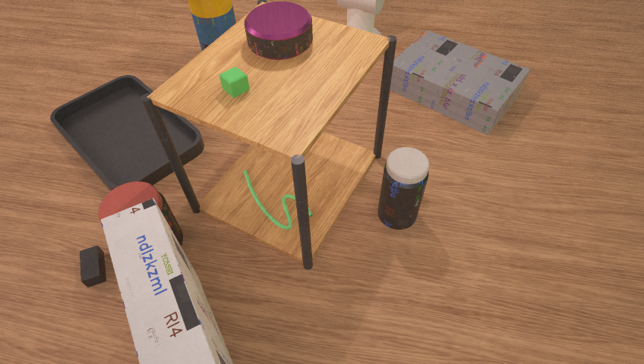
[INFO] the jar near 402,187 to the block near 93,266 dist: 17.4 inches
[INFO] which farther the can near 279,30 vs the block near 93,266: the block
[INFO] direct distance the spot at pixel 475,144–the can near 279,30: 16.5 inches
